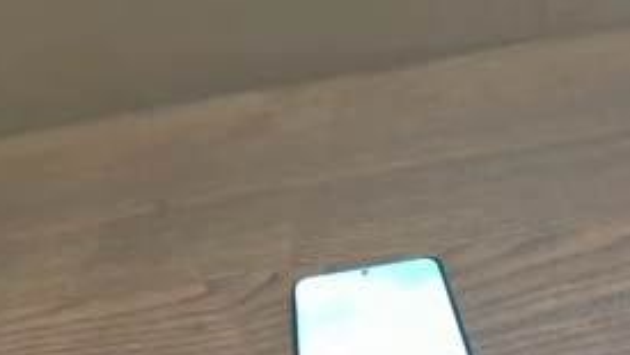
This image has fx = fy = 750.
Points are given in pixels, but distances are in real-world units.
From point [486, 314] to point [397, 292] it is 1.6 in.
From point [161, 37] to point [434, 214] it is 12.0 in.
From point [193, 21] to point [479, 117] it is 9.7 in.
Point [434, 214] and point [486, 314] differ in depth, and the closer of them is point [486, 314].
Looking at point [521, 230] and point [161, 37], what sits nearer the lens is point [521, 230].
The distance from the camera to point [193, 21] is 23.9 in.
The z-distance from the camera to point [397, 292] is 13.9 in.
